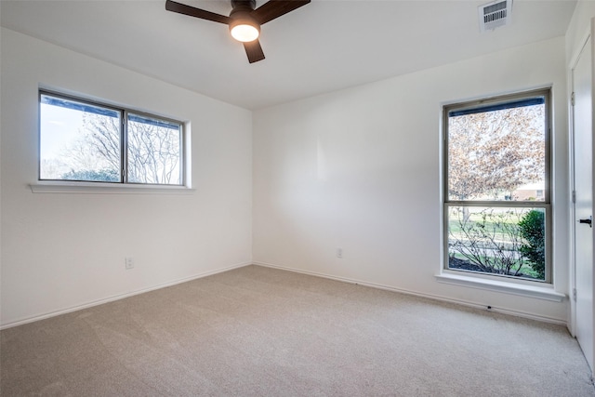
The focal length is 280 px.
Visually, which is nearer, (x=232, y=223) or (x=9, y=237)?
(x=9, y=237)

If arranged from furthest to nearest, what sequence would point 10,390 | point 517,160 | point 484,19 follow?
point 517,160 → point 484,19 → point 10,390

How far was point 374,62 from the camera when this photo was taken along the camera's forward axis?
2885 mm

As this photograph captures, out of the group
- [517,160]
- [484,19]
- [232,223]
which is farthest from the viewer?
[232,223]

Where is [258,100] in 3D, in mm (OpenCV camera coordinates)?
(-572, -1446, 4078)

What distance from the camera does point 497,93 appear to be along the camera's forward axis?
268cm

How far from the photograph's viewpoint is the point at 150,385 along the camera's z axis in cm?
160

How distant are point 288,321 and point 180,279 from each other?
1.81 metres

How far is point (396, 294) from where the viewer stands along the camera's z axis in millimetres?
3117

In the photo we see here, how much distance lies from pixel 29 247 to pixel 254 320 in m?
2.08

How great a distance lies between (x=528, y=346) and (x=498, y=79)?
2.34m

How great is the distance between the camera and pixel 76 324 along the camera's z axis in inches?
92.4

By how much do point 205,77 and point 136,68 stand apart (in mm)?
725

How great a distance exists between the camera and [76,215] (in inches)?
106

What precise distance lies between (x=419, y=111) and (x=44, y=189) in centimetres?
380

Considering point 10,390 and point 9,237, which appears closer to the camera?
point 10,390

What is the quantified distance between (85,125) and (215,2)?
1916 mm

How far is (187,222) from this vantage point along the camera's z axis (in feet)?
12.0

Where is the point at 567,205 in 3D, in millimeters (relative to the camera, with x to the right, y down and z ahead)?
(2282, 63, 2326)

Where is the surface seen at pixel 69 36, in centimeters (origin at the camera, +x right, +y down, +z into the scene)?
(-201, -143, 243)

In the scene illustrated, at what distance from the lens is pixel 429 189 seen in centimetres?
299

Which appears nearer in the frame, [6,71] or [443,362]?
[443,362]

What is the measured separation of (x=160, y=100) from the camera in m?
3.34
